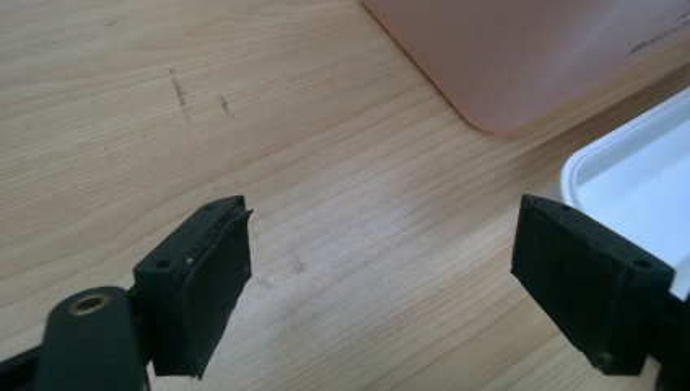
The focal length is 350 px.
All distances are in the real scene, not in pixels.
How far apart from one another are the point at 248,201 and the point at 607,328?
5.75 inches

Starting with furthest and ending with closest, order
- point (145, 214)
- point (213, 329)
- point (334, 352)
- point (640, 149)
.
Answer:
point (640, 149)
point (145, 214)
point (334, 352)
point (213, 329)

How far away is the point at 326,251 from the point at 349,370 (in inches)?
2.00

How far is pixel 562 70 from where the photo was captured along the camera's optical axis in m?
0.16

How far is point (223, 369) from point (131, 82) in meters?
0.16

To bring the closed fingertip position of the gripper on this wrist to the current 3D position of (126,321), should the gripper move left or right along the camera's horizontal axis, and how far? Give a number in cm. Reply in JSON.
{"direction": "left", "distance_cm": 4.6}

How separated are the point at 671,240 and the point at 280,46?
0.767 feet

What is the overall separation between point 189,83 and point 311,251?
12.2cm

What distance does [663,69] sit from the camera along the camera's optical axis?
0.22 m

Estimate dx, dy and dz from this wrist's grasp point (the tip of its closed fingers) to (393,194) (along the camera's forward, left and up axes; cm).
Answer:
(6.4, -1.4, 0.8)

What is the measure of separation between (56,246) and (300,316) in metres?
0.12

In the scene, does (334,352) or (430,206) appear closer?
(334,352)

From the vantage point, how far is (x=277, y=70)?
0.683 ft

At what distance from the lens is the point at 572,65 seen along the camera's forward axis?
0.16 meters

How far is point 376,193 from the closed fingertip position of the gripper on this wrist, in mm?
65

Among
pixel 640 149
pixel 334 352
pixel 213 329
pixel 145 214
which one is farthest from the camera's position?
pixel 640 149

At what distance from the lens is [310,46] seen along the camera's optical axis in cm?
21.7

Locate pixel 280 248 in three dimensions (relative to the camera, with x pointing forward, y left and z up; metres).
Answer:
(0.164, 0.030, -0.024)

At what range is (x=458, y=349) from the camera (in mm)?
148

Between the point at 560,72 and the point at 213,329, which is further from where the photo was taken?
the point at 560,72

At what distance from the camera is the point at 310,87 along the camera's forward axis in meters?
0.20

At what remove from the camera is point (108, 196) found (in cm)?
17.1

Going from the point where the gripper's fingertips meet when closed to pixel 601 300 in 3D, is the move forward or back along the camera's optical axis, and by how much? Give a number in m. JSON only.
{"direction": "back", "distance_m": 0.046}

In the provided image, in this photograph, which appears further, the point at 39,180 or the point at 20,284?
the point at 39,180

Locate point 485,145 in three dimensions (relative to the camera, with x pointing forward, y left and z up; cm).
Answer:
(19.2, -7.6, 2.7)

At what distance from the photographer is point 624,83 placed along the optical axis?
215 millimetres

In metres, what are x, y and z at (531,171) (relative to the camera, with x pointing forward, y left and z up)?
(0.186, -0.098, 0.013)
